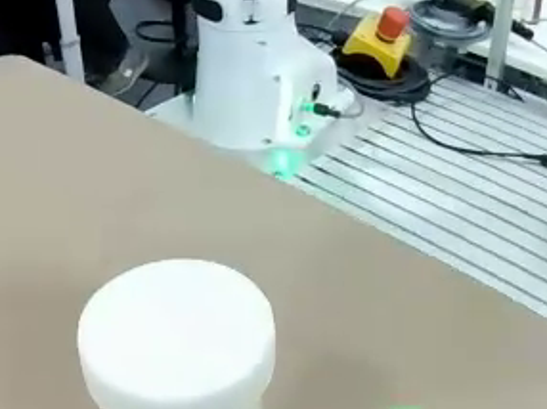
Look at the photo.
From where the picture was taken, point (20,385) is about 14.3 inches away.
Measured from the camera, point (450,159) is 32.1 inches away.
The camera sees point (161,375) at a depth of 6.2 inches.
Measured from the camera, point (37,186) is 20.7 inches away.
